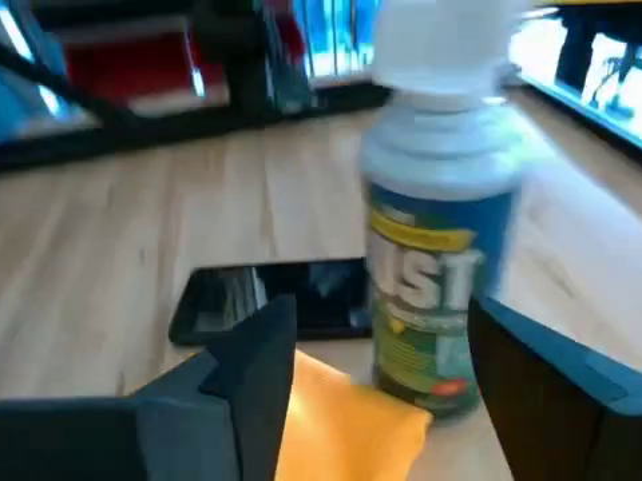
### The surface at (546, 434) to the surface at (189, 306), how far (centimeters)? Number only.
30.1

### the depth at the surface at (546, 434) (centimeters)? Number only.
7.0

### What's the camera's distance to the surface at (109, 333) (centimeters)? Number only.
33.1

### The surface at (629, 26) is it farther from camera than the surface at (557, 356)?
Yes.

